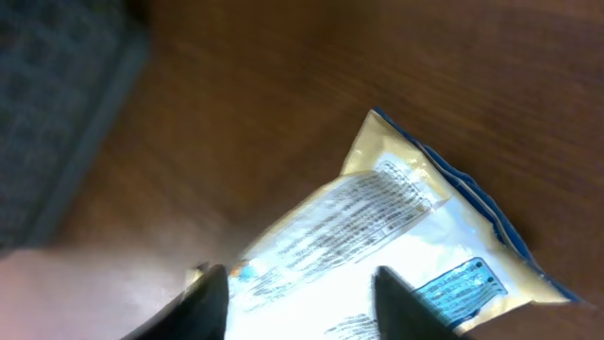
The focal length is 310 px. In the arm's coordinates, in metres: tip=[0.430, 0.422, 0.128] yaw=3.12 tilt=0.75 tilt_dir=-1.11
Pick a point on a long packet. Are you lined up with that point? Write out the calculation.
Long packet: at (403, 215)
Where the gripper would land if lowered straight down: (358, 262)
Gap right in the image ≈ 0.025 m
Gap up in the image ≈ 0.025 m
Image right, in the arm's axes = (cos(yaw), sin(yaw)) = (cos(3.12), sin(3.12)) = (-1.000, 0.022)
Image up, in the arm's axes = (-sin(yaw), cos(yaw)) = (-0.022, -1.000)
Move = gap right * image right + gap up * image up = 0.025 * (-1.000, 0.022) + 0.025 * (-0.022, -1.000) = (-0.026, -0.024) m
Goal = tip + move = (0.430, 0.422) + (-0.026, -0.024) = (0.404, 0.398) m
Distance to move = sqrt((-0.026)^2 + (-0.024)^2) = 0.035 m
Lined up (within 0.02 m)? 0.035 >= 0.02, so no
